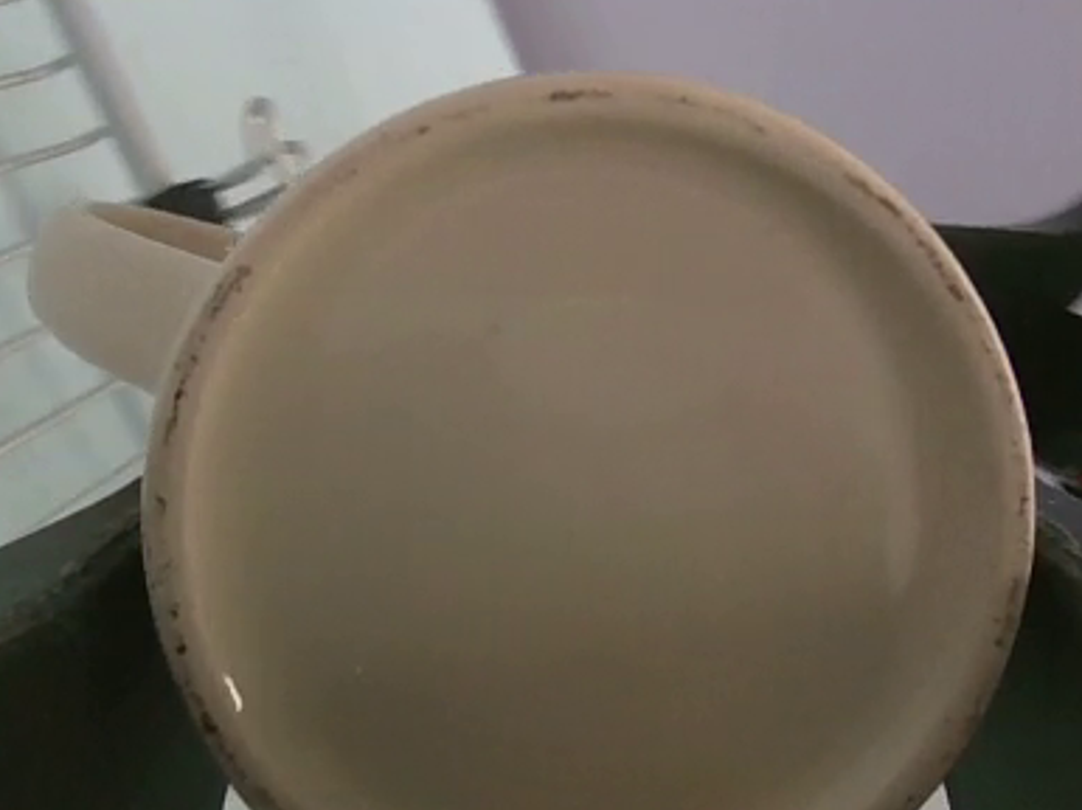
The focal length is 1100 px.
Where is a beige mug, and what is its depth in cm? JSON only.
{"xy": [588, 499], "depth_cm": 9.1}
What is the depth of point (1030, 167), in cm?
70.0
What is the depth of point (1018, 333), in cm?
33.3
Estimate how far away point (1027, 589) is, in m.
0.099
